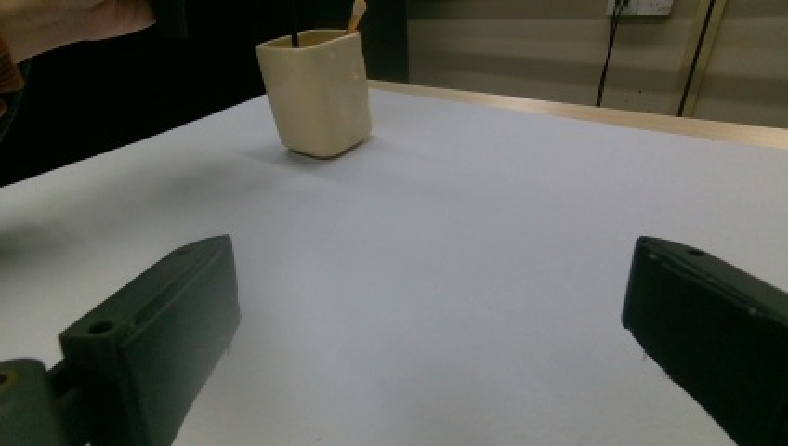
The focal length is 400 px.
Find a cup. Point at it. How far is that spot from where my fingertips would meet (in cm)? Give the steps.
Where the fingertips would meet: at (425, 253), depth ≈ 11.2 cm
Cup: at (316, 71), depth ≈ 36.3 cm
Forward = object depth − fingertip depth = 36.3 − 11.2 = 25.1 cm
Right of the fingertips ≈ -7.7 cm
Down from the fingertips ≈ -14.6 cm
Total distance = √(forward² + right² + down²) = √(25.1² + (-7.7)² + (-14.6)²) = 30.0 cm
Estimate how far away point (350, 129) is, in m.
0.413
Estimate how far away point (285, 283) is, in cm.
26.7
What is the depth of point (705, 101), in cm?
122.3
